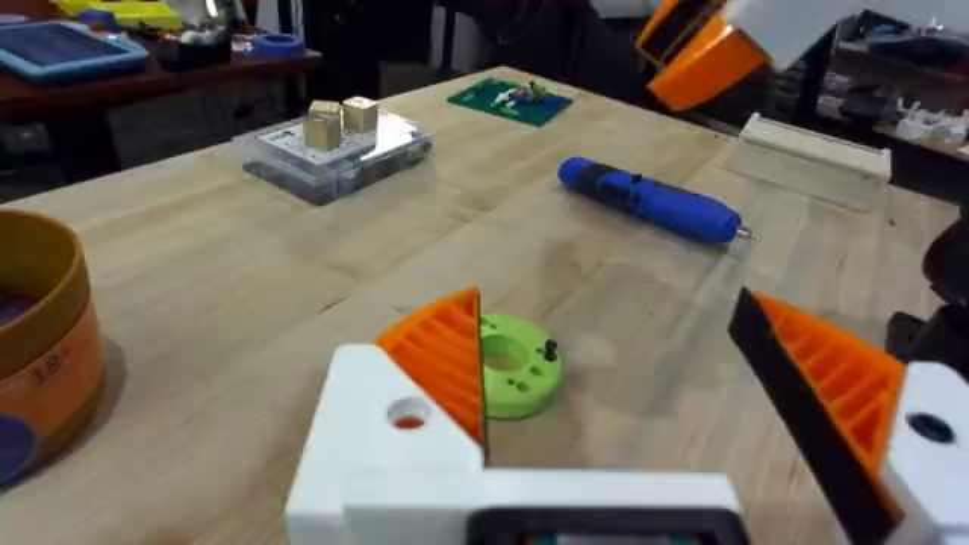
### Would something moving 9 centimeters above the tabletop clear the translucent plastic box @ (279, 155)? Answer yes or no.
yes

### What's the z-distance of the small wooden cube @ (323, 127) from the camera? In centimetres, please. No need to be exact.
about 57 centimeters

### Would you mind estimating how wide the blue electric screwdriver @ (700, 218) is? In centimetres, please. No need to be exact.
about 4 centimeters

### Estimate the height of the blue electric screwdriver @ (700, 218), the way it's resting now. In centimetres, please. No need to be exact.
about 3 centimeters

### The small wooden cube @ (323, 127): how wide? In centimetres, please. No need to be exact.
about 4 centimeters

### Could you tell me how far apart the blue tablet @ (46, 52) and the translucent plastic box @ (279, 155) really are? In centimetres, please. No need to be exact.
about 88 centimeters

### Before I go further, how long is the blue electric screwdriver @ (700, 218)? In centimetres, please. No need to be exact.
about 23 centimeters

